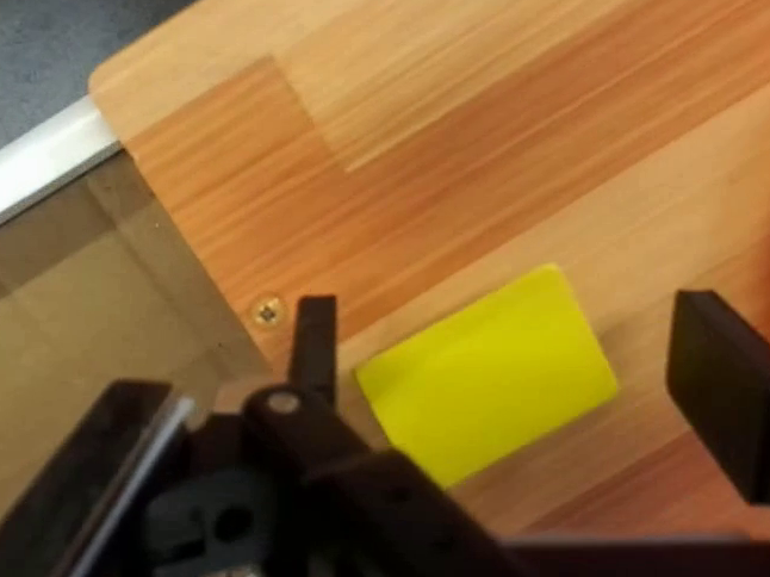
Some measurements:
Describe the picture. A dark gripper is positioned around a bright yellow rectangular object on a striped wooden surface with a screw in it.
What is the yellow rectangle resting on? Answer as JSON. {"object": "yellow rectangle", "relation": "on", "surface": "wooden board"}
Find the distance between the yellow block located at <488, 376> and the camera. 19 cm.
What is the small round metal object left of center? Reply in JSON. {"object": "screw"}
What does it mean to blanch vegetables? Boil briefly, then chill in ice water
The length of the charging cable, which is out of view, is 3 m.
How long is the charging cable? 3 m
